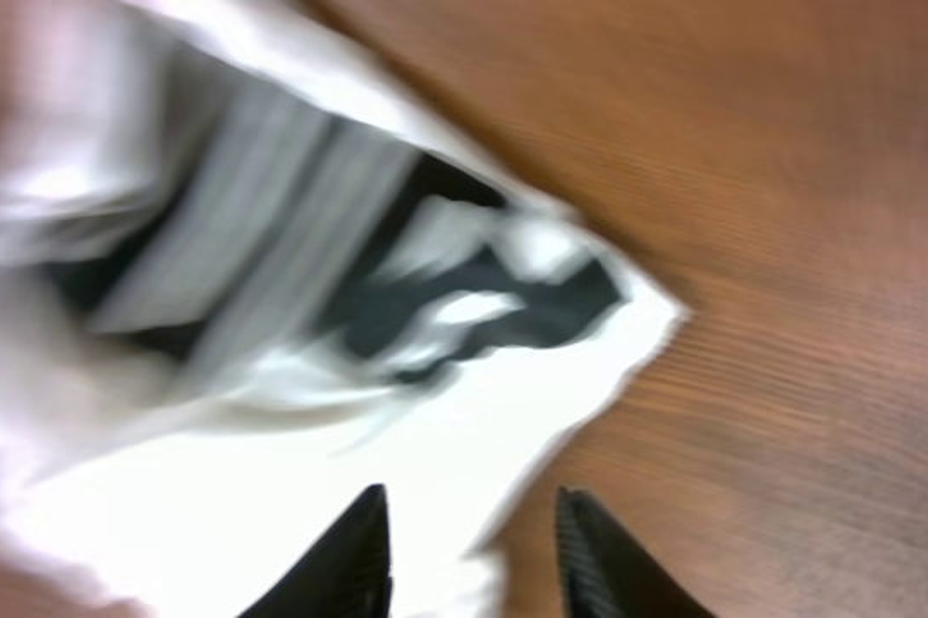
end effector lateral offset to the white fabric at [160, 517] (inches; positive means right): -5.4
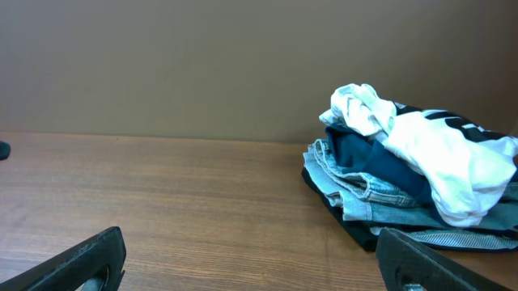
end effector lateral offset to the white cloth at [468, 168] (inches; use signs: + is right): +9.2
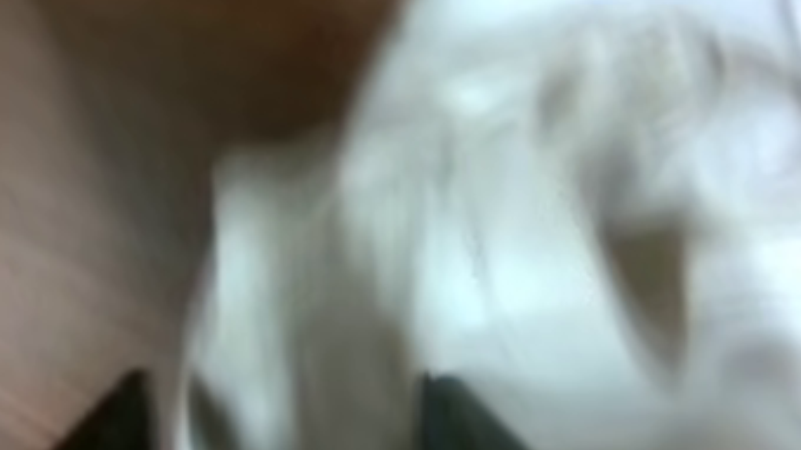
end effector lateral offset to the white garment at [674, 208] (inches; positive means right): +3.3
